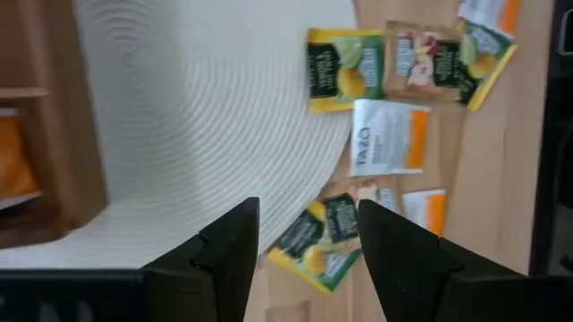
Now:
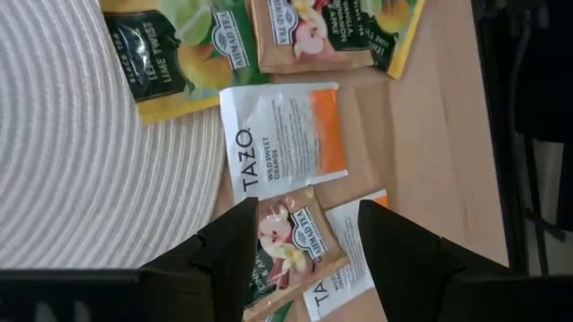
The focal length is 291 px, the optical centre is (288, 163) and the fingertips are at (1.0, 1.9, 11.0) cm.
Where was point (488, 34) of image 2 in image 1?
[557, 90]
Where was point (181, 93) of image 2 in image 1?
[334, 97]
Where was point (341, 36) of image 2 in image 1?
[441, 76]
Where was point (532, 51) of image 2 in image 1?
out of view
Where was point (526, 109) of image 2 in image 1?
out of view
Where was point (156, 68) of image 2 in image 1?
[326, 79]
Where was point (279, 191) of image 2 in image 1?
[376, 172]
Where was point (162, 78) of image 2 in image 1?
[327, 86]
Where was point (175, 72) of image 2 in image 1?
[335, 83]
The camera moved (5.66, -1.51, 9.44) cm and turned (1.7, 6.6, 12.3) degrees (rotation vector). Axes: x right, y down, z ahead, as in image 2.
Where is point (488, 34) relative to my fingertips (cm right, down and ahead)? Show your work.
In image 1: (557, 90)
Lens distortion: small
Without the rotation = (557, 90) rotated by (-1.7, -6.6, -12.3) degrees = (481, 58)
Shift in y = 58 - 34 = 24 px
Pixels from centre = 58 - 163 = -105 px
Depth = (focal length * move down - pixels from centre * move ahead) / shift = (291 * (-1.51) - (-105) * 9.44) / 24 = (-439.41 - (-991.2)) / 24 = 551.79 / 24 = 23.0 cm
Right of the camera ≈ 16.0 cm
Down from the camera ≈ -10.4 cm
From the fingertips = (right, down, depth) - fingertips = (16.0, -10.4, 23.0) - (1.0, 1.9, 11.0) = (15.0, -12.3, 12.0) cm
Is that point where the fingertips would close? no
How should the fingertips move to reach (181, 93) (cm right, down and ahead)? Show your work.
In image 1: (334, 97)
Lens distortion: small
Without the rotation = (334, 97) rotated by (-1.7, -6.6, -12.3) degrees = (286, 102)
Shift in x = 286 - 181 = 105 px
Pixels from centre = 286 - 288 = -2 px
Depth = (focal length * move right - pixels from centre * move ahead) / shift = (291 * 5.66 - (-2) * 9.44) / 105 = (1647.06 - (-18.88)) / 105 = 1665.94 / 105 = 15.9 cm
Right of the camera = (x - centre x) * depth / focal length = (181 - 288) * 15.9 / 291 = -5.8 cm
Down from the camera = (y - centre y) * depth / focal length = (93 - 163) * 15.9 / 291 = -3.8 cm
From the fingertips = (right, down, depth) - fingertips = (-5.8, -3.8, 15.9) - (1.0, 1.9, 11.0) = (-6.8, -5.7, 4.9) cm
Is that point where the fingertips would close? no
